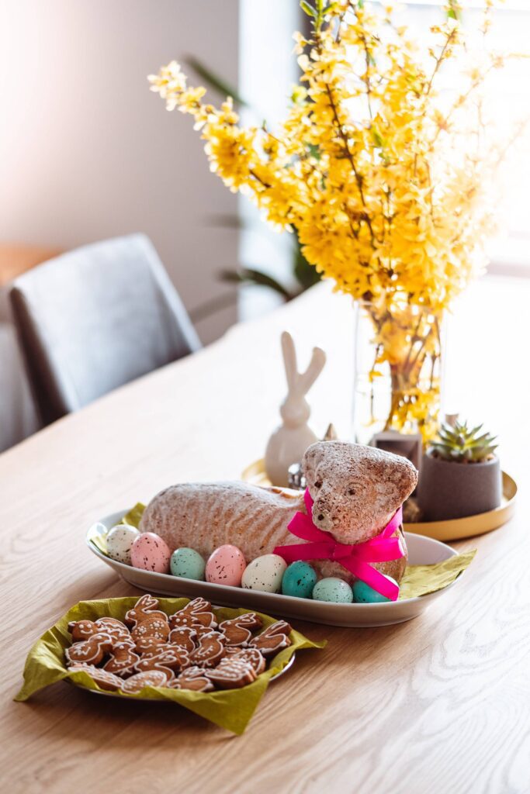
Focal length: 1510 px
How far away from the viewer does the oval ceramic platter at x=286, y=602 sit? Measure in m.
1.45 m or so.

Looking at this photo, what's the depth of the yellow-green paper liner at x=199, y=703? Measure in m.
Estimated at 1.30 m.

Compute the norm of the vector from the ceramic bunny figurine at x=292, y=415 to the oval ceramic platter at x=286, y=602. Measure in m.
Just about 0.35 m.

